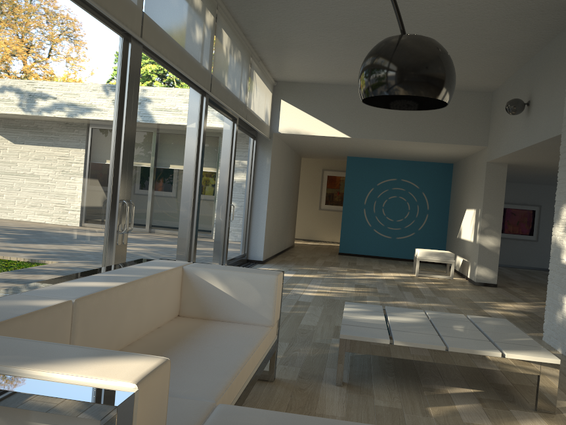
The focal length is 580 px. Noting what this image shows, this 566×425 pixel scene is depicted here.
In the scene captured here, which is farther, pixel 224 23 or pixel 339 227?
pixel 339 227

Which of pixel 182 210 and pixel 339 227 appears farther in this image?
pixel 339 227

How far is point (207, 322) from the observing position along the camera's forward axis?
10.3 feet

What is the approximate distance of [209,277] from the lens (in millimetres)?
3178

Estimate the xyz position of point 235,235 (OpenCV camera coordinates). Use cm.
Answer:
(-73, 35, 885)

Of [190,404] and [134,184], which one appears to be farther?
[134,184]

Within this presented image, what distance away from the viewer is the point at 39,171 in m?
3.00

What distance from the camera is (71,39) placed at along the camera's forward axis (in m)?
3.21

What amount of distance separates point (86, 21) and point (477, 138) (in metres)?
7.24

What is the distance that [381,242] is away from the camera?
12857 mm

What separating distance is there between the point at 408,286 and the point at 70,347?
24.3ft

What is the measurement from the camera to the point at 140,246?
14.8 feet

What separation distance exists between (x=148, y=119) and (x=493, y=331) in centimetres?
291

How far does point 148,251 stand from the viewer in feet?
15.4

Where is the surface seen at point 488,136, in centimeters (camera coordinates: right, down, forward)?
(323, -119, 924)

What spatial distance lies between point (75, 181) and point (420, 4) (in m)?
3.83

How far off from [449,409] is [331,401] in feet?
2.12

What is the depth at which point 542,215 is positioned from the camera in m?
13.5

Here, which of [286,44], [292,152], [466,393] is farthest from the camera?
[292,152]

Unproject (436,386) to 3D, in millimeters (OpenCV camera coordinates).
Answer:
(941, 1068, 3595)

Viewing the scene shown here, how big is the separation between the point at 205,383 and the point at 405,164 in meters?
11.2

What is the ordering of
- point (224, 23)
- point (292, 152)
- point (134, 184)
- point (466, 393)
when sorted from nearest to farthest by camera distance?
point (466, 393), point (134, 184), point (224, 23), point (292, 152)

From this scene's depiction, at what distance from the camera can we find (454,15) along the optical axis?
230 inches
